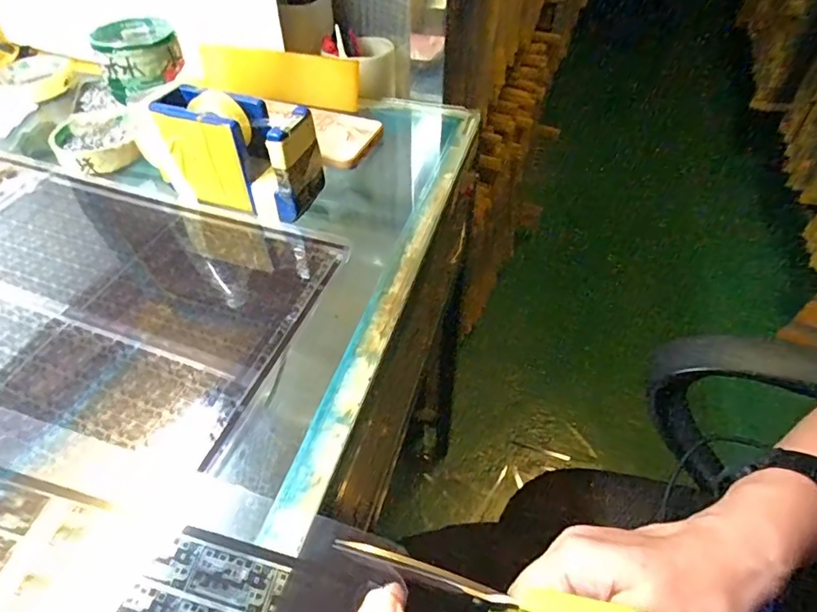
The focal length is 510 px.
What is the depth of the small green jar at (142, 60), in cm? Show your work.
Edge pixels: (104, 78), (180, 46)
Actual size ~ 6.8 cm
Size in the image = sqrt((180 - 104)**2 + (78 - 46)**2) = 82 px
Depth = focal length * actual size / size in the image = 510 * 6.8 / 82 = 42.3 cm
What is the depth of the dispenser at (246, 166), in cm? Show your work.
Edge pixels: (159, 135), (323, 168)
Actual size ~ 13.0 cm
Size in the image = sqrt((323 - 159)**2 + (168 - 135)**2) = 167 px
Depth = focal length * actual size / size in the image = 510 * 13.0 / 167 = 39.7 cm
